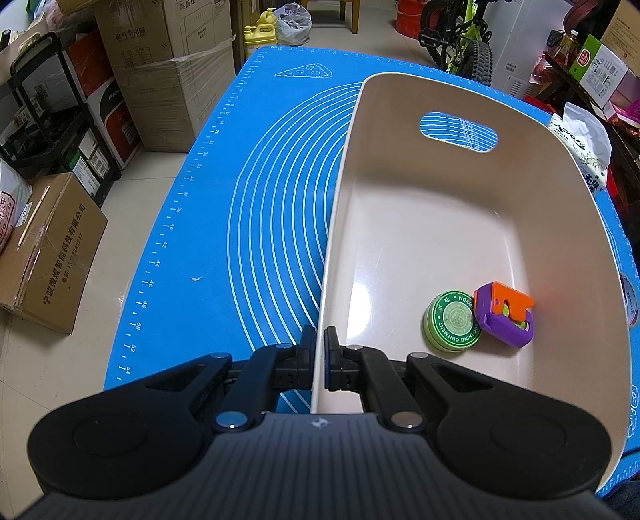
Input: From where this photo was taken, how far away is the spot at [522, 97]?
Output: Approx. 1.08 metres
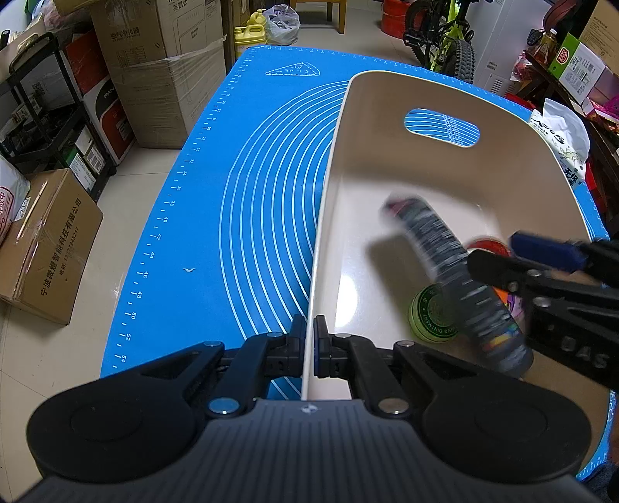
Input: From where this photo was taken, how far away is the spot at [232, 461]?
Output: Approx. 0.04 metres
